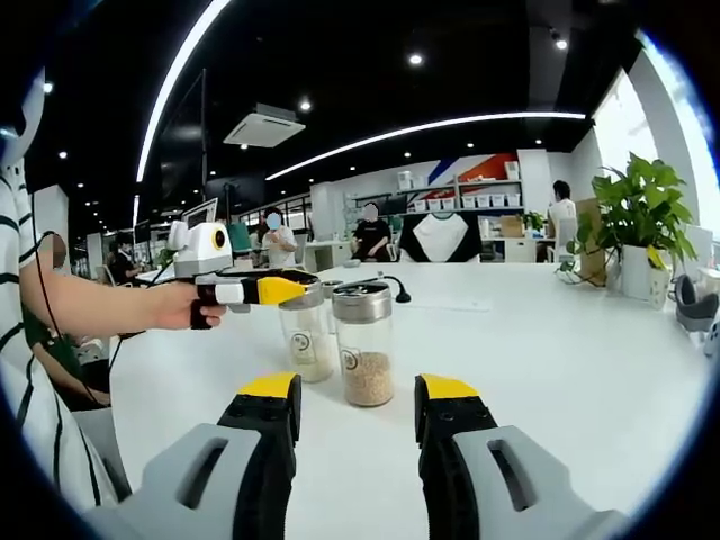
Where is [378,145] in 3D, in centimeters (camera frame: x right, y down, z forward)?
(46.3, -274.3, 473.3)

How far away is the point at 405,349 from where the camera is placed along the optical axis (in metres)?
0.327

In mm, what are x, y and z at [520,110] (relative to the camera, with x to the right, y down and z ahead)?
(2452, -2393, 2320)

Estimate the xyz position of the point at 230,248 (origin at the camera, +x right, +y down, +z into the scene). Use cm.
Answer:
(-17.3, -2.9, 28.8)

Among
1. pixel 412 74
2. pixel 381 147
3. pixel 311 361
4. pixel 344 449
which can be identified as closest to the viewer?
pixel 344 449

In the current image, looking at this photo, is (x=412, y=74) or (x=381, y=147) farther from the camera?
(x=381, y=147)

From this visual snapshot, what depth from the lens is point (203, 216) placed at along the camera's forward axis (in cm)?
77.9

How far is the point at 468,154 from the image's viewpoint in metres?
4.427

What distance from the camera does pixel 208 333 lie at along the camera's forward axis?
422 millimetres

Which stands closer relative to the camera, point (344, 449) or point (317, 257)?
point (344, 449)

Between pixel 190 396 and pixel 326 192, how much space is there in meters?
5.742

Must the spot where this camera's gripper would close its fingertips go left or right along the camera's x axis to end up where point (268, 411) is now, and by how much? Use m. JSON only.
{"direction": "left", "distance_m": 0.044}

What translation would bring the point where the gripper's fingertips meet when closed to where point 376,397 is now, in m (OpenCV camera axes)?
(0.007, 0.070, 0.080)

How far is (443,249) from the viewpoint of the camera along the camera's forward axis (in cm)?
123.7

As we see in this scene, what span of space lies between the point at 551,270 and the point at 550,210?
6.239 feet

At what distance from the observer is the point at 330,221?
5645 mm

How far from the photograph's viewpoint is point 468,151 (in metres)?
4.407

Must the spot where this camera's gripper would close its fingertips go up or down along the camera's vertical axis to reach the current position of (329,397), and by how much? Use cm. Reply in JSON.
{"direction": "down", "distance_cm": 8.6}

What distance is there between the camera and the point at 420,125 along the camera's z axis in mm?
3153

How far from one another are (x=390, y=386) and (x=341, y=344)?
70 millimetres

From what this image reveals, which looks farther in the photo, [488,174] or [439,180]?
[439,180]

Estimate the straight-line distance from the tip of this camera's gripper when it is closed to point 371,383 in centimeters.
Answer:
9.3

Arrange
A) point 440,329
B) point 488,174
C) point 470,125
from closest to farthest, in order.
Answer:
point 440,329
point 470,125
point 488,174

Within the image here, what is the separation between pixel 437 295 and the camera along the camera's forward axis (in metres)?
0.574

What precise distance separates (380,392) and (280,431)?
16.7 cm

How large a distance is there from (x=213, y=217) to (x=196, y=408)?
73.7 centimetres

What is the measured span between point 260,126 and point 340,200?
3305mm
